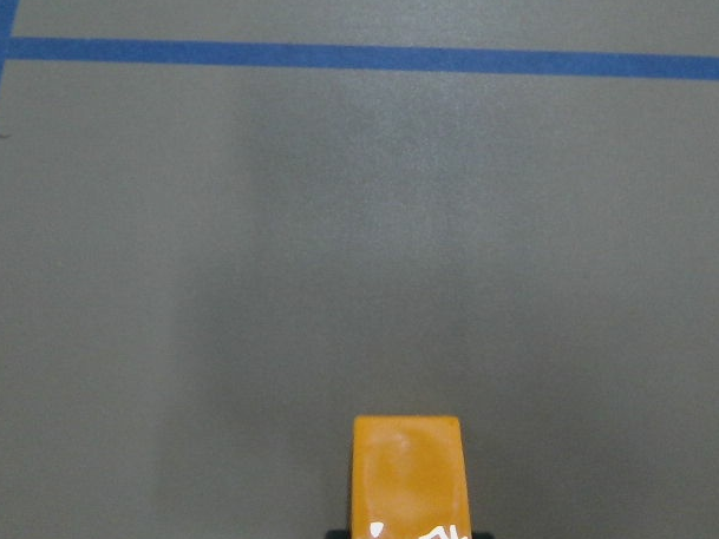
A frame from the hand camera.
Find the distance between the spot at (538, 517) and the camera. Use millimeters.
around 172 mm
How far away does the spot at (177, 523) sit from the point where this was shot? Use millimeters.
around 176 mm
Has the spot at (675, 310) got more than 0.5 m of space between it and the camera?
no
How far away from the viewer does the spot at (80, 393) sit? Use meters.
around 0.186 m
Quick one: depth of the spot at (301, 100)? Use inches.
around 8.2 in
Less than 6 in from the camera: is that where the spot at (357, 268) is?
no
